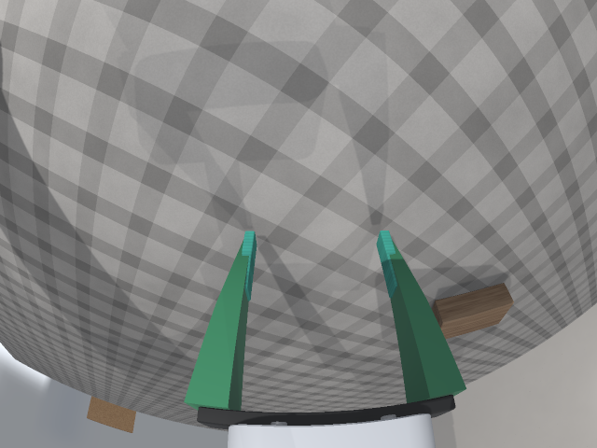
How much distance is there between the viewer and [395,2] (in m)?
0.08

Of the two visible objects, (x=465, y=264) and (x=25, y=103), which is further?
(x=465, y=264)

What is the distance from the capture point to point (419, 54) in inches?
3.73

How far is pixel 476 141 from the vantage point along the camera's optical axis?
0.396ft

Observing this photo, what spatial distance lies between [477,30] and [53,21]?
7.28 inches

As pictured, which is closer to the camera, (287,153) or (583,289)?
(287,153)

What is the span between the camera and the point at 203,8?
0.08m

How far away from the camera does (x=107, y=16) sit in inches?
2.97

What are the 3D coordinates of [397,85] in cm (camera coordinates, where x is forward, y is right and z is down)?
(10.4, 4.1, -5.8)

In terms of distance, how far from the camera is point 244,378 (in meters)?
0.33

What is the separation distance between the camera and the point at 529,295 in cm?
23.5

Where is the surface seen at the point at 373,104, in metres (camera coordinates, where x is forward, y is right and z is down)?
(0.110, 0.032, -0.051)

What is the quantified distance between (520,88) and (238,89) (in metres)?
0.13

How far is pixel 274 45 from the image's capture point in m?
0.09

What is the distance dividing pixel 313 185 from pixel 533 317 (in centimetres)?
37.4

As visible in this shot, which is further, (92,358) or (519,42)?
(92,358)

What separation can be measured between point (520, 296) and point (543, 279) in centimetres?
3.2
